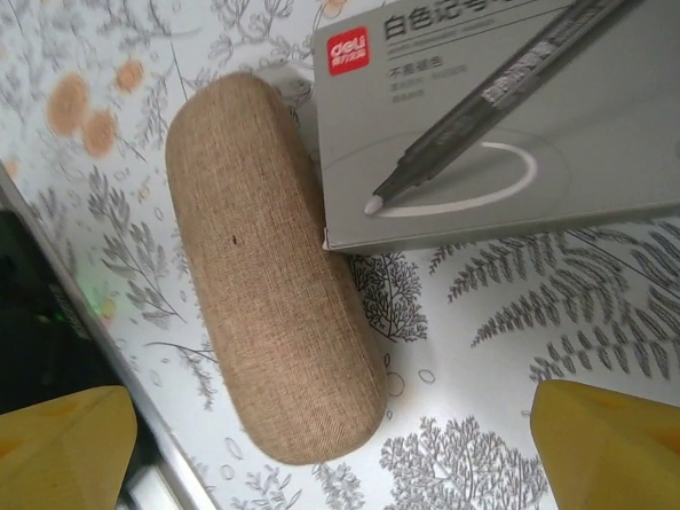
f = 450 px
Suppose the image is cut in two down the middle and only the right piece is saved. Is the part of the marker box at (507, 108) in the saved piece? Yes
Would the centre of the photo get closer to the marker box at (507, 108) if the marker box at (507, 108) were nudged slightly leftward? Yes
